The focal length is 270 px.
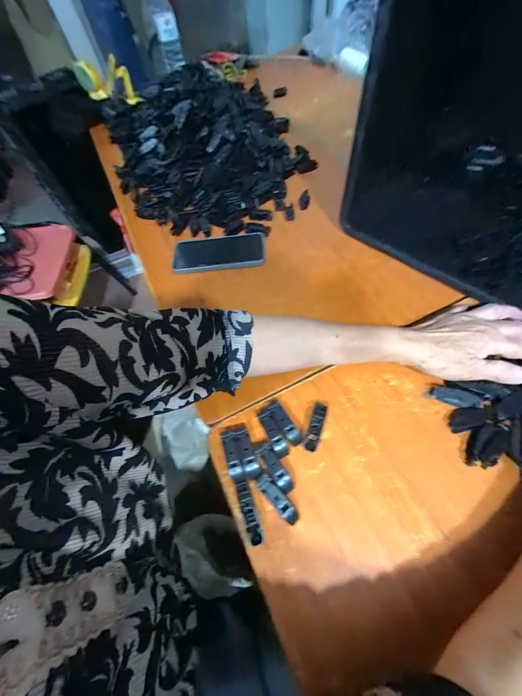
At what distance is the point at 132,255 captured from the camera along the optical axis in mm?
1330

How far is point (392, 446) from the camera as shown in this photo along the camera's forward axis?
0.302m

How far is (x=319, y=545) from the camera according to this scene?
263 mm

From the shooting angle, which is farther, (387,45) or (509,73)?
(509,73)

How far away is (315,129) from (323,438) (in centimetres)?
90.8

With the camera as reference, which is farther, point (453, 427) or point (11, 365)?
point (453, 427)

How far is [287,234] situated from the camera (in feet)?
1.673

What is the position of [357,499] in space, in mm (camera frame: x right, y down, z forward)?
(101, 159, 281)

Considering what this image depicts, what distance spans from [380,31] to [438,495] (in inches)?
19.16

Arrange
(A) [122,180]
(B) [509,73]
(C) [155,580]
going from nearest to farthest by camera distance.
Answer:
(C) [155,580] < (B) [509,73] < (A) [122,180]

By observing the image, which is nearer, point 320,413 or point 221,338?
point 221,338

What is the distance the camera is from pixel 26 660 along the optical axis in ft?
0.439

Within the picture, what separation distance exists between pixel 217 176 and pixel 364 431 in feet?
1.807

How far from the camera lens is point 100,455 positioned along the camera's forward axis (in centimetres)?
25.2

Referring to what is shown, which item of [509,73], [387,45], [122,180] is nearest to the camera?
[387,45]

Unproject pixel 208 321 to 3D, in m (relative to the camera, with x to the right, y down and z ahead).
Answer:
(-0.056, -0.028, 0.283)

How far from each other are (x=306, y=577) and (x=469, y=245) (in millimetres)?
491

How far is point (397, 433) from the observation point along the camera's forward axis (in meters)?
0.309

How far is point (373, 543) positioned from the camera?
26.2 centimetres

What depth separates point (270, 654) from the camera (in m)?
0.306

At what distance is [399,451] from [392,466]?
19mm

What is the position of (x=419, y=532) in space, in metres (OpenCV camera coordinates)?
(0.156, 0.181, 0.263)

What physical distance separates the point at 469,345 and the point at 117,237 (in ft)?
5.334
